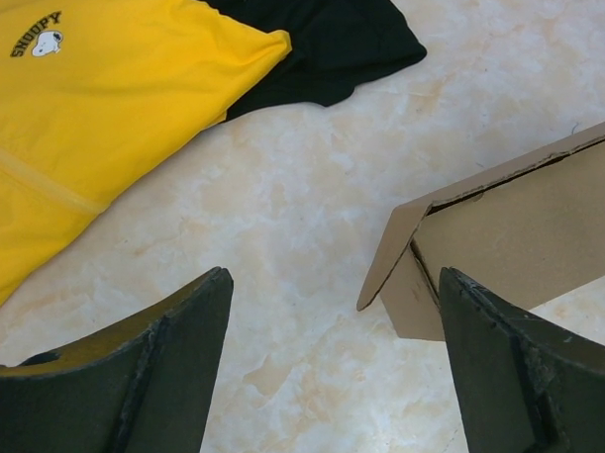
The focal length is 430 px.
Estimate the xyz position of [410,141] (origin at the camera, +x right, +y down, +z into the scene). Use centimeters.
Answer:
(10.8, -8.4, 41.9)

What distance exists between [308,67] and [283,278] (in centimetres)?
21.7

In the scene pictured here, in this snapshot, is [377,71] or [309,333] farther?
[377,71]

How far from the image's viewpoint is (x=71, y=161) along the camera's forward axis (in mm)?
385

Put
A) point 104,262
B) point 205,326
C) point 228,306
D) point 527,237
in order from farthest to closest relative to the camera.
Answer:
point 104,262 > point 527,237 > point 228,306 > point 205,326

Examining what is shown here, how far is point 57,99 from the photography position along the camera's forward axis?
40.1 cm

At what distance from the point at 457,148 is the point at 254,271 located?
0.230m

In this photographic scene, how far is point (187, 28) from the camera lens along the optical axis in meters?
0.425

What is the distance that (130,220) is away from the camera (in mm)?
426

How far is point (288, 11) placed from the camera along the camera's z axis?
459 millimetres

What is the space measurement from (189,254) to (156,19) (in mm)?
234

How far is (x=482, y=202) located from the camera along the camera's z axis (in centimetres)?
20.3

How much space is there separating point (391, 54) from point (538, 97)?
157 millimetres

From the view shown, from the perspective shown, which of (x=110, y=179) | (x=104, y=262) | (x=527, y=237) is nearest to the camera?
(x=527, y=237)

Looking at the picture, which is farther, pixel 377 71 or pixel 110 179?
pixel 377 71

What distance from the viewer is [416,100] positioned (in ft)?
1.418

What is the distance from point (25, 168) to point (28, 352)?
16.4 cm

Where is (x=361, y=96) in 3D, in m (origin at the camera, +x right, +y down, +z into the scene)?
(0.062, -0.135, 0.440)

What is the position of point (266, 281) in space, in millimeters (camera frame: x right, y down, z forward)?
(-32, 50, 394)

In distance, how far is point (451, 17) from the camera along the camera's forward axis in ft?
1.504

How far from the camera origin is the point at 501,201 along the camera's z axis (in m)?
0.202

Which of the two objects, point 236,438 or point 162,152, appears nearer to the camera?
point 236,438

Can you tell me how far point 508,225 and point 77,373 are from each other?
190mm
